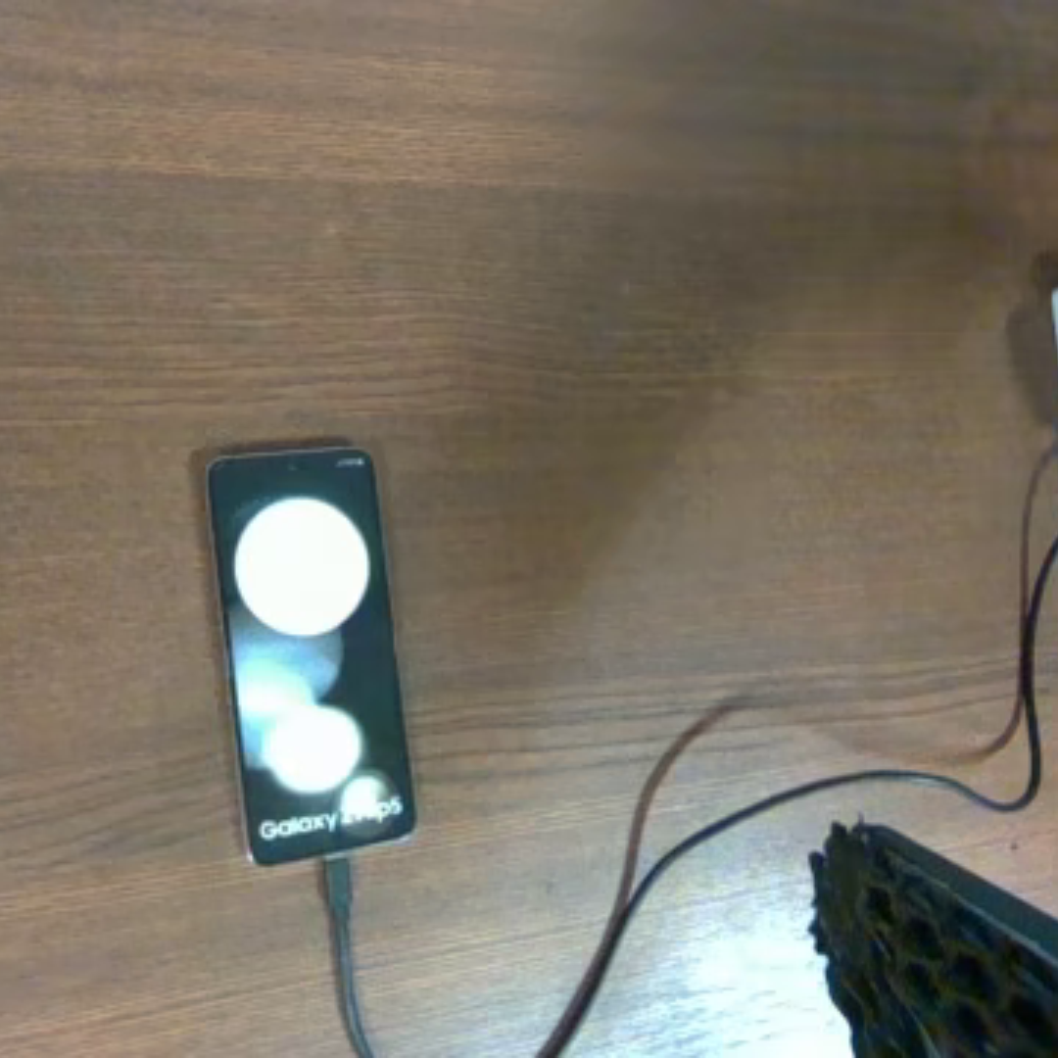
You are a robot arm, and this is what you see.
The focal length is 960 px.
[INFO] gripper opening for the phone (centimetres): 7
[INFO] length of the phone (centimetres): 16
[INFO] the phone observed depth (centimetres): 39
